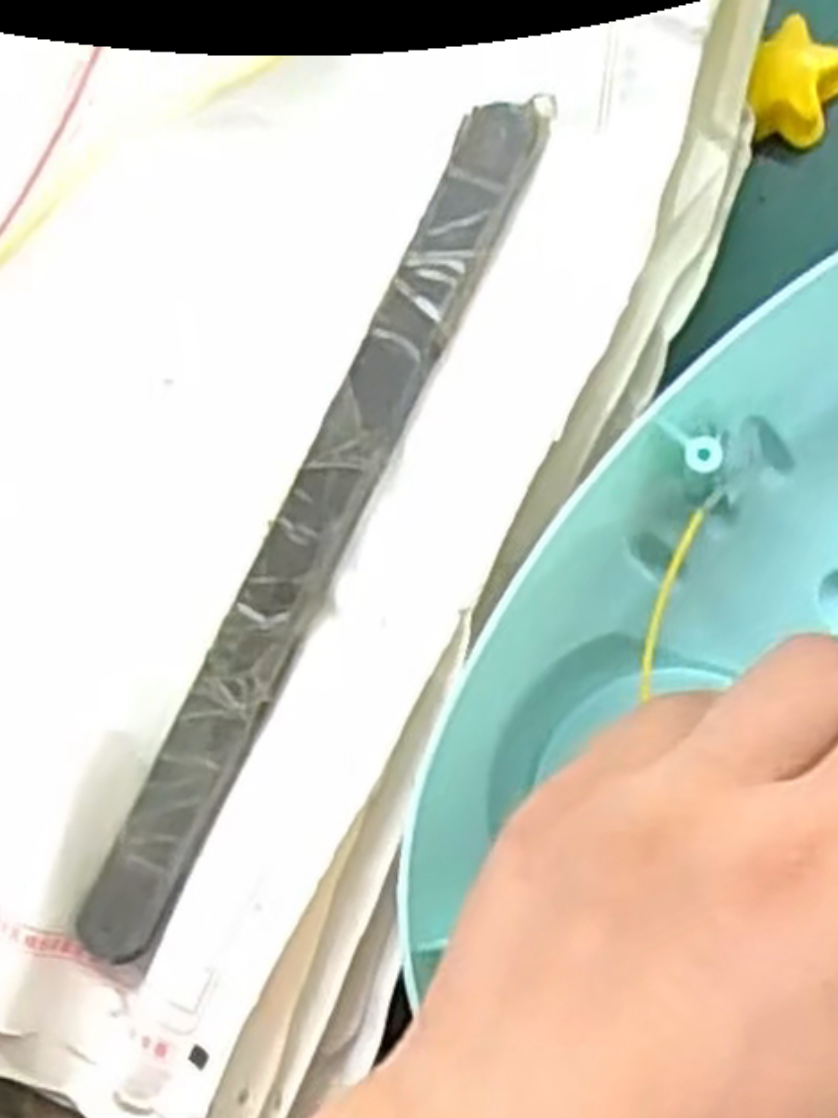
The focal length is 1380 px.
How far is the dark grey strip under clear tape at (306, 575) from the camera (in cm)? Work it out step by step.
Endpoints: (518, 103), (105, 961)
True span ≈ 20.7 cm
Span in pixels = sqrt((518 - 105)^2 + (961 - 103)^2) = 952 px
Depth = focal length * true span / span in pixels = 1380 * 20.7 / 952 = 30.0 cm
